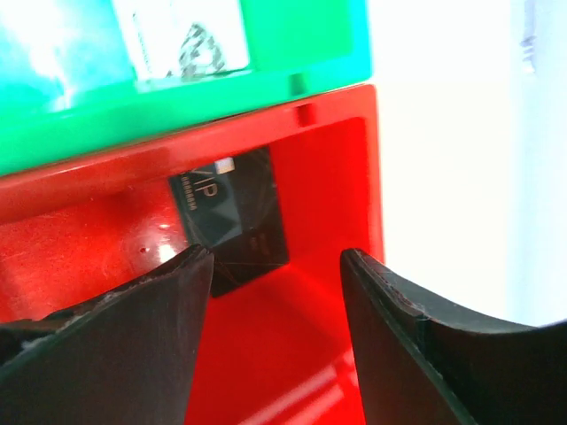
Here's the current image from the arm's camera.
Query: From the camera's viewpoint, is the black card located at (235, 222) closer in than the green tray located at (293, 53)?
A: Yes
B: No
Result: B
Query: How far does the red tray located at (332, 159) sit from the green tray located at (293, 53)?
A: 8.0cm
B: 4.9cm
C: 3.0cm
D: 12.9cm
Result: B
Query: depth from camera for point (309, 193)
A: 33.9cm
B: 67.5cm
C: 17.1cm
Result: C
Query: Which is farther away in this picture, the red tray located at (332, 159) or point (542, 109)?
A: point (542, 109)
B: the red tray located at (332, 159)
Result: A
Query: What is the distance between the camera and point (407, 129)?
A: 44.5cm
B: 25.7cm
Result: B
